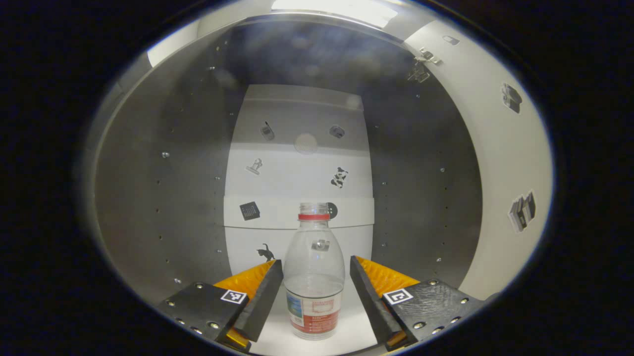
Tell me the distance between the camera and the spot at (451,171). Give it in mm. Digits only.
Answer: 174
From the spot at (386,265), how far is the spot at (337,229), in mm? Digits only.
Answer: 162
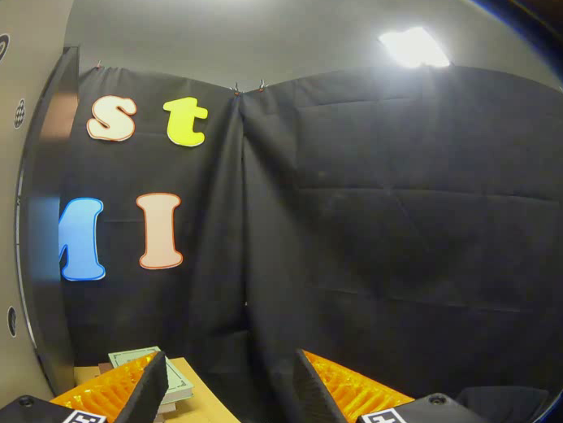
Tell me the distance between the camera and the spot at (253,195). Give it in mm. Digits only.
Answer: 921
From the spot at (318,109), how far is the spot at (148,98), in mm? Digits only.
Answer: 616
